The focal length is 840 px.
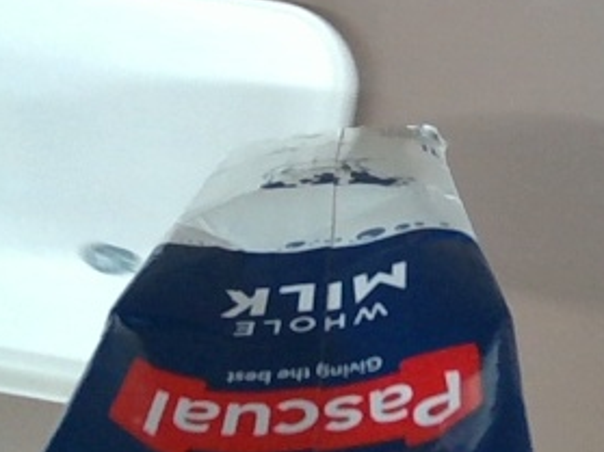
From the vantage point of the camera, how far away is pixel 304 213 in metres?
0.19

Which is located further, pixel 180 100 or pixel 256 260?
pixel 180 100

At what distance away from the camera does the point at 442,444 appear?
11.3cm

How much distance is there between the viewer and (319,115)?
37.0 cm

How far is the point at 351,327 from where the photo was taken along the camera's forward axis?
0.14 meters

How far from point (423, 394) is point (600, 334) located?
12.11 inches

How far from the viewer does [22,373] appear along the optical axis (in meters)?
0.45

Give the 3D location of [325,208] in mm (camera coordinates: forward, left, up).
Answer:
(187, -6, 4)

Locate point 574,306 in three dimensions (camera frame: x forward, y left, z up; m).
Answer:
(0.397, -0.132, -0.039)

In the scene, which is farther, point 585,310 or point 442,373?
point 585,310

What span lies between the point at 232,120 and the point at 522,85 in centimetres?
12.9

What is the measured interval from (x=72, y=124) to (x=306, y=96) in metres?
0.11

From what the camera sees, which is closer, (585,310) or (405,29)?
(405,29)

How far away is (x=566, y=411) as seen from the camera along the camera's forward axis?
1.382 feet

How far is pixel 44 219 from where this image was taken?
0.41 metres

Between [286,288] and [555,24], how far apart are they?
0.24 m

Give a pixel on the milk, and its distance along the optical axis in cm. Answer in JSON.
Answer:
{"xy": [293, 418], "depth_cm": 12.2}

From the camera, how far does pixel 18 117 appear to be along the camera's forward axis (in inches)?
15.25
